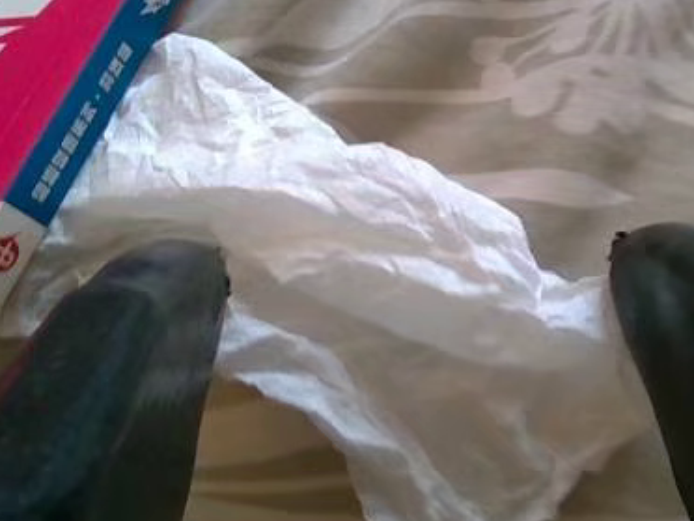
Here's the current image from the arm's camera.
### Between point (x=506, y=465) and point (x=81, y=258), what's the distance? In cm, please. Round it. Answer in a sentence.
Measured point to point, point (x=506, y=465) and point (x=81, y=258) are 7 centimeters apart.

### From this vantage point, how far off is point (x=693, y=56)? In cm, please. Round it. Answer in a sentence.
Relative to the camera, point (x=693, y=56) sits at a depth of 12 centimeters.

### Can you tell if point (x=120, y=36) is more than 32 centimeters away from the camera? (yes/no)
No

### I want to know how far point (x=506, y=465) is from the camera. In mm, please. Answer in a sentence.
Along the camera's viewing axis, point (x=506, y=465) is 100 millimeters out.

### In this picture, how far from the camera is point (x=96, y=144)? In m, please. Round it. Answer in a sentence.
The z-distance from the camera to point (x=96, y=144) is 0.13 meters.

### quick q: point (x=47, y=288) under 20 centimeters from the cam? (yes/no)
Yes

